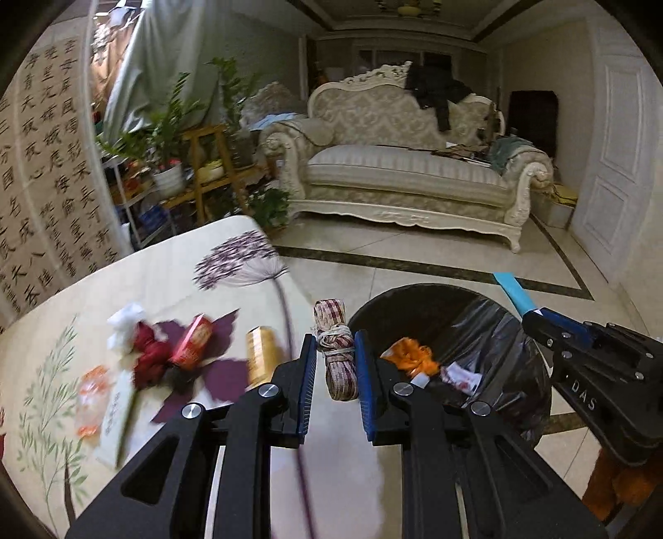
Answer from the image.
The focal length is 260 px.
Distance from camera: which is greater, the spot at pixel (363, 78) or the spot at pixel (235, 131)?
Answer: The spot at pixel (363, 78).
If you stretched a string from the spot at pixel (303, 278) straight to the spot at pixel (473, 145), how long would it be?
Answer: Roughly 1.57 m.
Which is farther out, the spot at pixel (241, 116) or the spot at pixel (482, 214)?
Answer: The spot at pixel (482, 214).
Camera-wise, the spot at pixel (303, 278) or the spot at pixel (473, 145), which is closer?
Answer: The spot at pixel (303, 278).
Can you tell how far the spot at pixel (339, 177) is from the camera?
Answer: Roughly 1.43 m.
Between the spot at pixel (241, 116) and the spot at pixel (339, 177), what's the distance?
Answer: Roughly 0.68 m.
